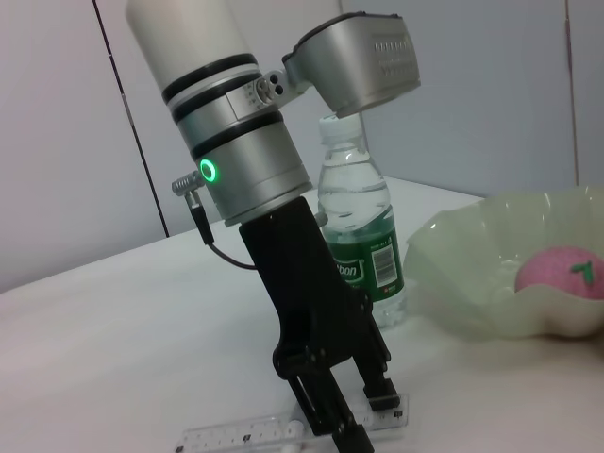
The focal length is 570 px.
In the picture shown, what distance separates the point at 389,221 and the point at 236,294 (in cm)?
22.2

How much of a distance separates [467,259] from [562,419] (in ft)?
0.662

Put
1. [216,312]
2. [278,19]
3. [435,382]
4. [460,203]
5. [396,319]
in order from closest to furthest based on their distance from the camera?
1. [435,382]
2. [396,319]
3. [216,312]
4. [460,203]
5. [278,19]

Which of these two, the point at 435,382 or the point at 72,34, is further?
the point at 72,34

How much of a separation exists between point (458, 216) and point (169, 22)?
34.5cm

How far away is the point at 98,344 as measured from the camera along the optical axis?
56.2 cm

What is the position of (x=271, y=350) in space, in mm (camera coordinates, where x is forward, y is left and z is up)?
(485, 31, -104)

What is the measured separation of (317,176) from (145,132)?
282 millimetres

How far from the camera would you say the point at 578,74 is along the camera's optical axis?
563 mm

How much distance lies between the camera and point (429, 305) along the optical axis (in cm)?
50.0

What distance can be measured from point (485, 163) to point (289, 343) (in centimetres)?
50.4

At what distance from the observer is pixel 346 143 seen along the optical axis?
17.31 inches

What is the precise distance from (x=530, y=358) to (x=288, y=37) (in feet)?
2.089

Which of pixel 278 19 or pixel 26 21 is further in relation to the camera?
pixel 278 19

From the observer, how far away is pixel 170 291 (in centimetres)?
65.8

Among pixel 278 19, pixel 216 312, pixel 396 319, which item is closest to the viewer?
pixel 396 319

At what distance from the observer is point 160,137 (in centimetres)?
85.7

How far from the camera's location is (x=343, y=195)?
44.4 cm

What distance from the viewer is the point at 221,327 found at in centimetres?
54.3

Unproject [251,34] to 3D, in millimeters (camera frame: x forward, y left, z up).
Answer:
(858, 85, 289)

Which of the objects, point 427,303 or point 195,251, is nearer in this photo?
point 427,303

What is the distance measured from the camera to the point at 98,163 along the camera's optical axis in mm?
830

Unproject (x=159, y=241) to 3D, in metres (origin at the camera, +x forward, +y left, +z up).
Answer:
(0.847, 0.219, -0.020)
